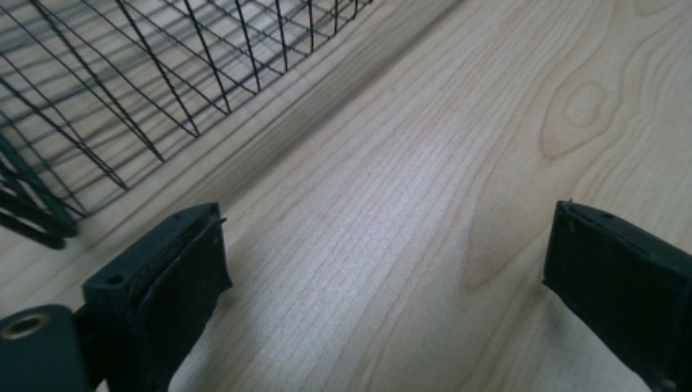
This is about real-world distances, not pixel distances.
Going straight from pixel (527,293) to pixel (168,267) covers 4 inches.
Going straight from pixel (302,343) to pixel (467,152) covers 3 inches.
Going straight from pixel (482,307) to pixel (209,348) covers 3 inches.
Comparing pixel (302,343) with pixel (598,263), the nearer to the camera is pixel (598,263).
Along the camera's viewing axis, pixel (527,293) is 4 inches out.
